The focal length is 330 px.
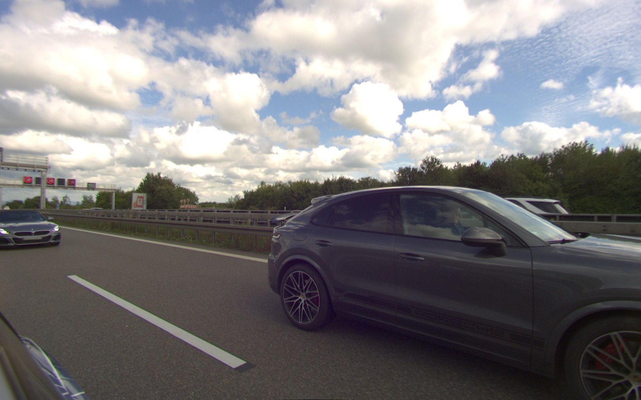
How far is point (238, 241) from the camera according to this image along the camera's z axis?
42.3 feet

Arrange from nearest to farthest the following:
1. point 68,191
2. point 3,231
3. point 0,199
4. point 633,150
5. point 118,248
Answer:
1. point 118,248
2. point 3,231
3. point 633,150
4. point 0,199
5. point 68,191

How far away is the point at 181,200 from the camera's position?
78.6m

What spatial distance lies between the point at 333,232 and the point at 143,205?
78792 millimetres

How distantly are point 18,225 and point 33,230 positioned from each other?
51cm

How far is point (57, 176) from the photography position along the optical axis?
73773mm

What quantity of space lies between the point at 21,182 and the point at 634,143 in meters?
119

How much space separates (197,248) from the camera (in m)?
11.5

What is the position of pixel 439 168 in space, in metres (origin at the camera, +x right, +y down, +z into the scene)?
(19.29, -4.62, 51.75)

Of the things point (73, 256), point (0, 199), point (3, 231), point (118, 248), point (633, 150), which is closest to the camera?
point (73, 256)

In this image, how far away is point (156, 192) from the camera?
2790 inches

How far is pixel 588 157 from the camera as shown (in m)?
60.3

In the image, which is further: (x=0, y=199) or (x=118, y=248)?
(x=0, y=199)

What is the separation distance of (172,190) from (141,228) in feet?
189

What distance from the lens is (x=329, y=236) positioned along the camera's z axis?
18.6 feet

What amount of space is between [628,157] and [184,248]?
71.1m

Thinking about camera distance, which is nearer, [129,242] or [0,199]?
[129,242]

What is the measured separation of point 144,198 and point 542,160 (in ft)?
282

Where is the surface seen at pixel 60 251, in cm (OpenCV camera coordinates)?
(-860, 173, 1123)

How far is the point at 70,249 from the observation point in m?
11.7

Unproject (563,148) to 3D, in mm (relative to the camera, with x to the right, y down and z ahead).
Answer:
(50022, -9925, 67207)

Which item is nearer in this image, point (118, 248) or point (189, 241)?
point (118, 248)

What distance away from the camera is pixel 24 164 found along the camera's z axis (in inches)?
1509
